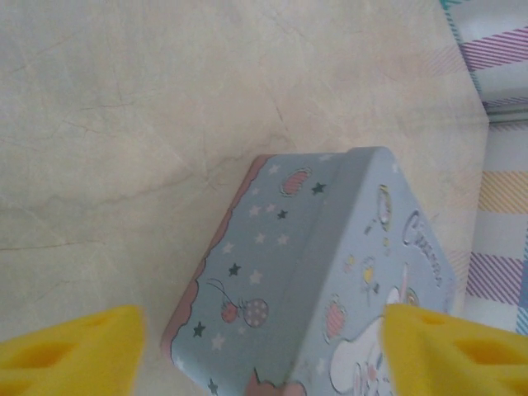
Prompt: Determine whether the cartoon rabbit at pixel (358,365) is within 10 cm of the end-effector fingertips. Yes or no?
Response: Yes.

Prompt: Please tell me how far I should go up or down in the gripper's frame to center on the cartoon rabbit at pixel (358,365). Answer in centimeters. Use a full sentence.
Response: For the arm to point straight at the cartoon rabbit at pixel (358,365), its up/down shift in gripper coordinates is 5.5 cm down.

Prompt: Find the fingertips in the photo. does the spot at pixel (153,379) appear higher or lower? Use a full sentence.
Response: The spot at pixel (153,379) is lower in the photo.

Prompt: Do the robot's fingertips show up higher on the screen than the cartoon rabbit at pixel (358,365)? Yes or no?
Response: Yes.

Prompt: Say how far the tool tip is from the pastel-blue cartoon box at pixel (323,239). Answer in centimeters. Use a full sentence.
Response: Right now, the pastel-blue cartoon box at pixel (323,239) is 4.7 cm from the gripper tips.

